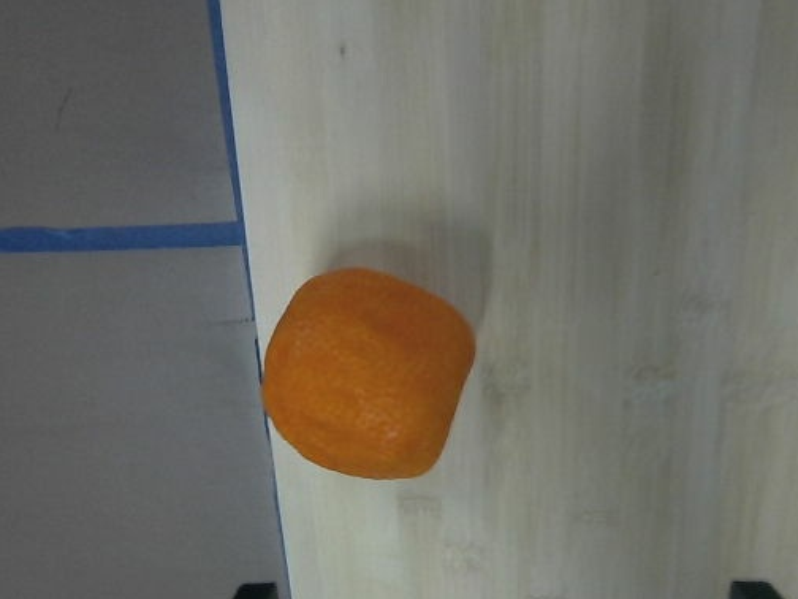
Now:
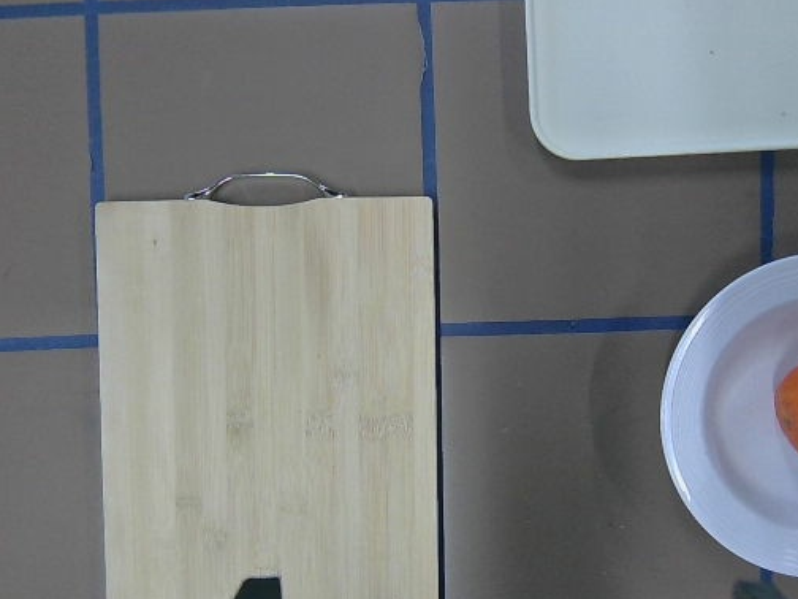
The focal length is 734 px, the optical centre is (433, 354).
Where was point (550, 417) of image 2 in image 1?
out of view
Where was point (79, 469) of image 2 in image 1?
[236, 447]
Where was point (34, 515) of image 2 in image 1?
[172, 511]
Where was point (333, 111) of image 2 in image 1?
out of view
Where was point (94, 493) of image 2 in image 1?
[262, 482]
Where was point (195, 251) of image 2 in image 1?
[423, 65]
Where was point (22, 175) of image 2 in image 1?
out of view
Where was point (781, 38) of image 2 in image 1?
out of view
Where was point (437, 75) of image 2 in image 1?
out of view
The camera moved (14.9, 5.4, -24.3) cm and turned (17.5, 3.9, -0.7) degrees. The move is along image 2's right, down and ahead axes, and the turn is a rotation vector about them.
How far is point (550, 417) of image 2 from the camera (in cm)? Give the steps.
In image 1: out of view, so can't triangulate
Depth ≈ 53.3 cm
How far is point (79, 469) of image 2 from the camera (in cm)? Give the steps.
In image 1: (236, 447)
Lens distortion: small
Corrected for the turn = (236, 447) rotated by (-17.5, -3.9, 0.7) degrees = (157, 694)
Parallax in y = 694 - 469 = 225 px
Pixels from centre = 694 - 354 = 340 px
Depth = (focal length * move down - pixels from centre * move ahead) / parallax = (734 * 5.4 - 340 * (-24.3)) / 225 = (3963.6 - (-8262)) / 225 = 12225.6 / 225 = 54.3 cm
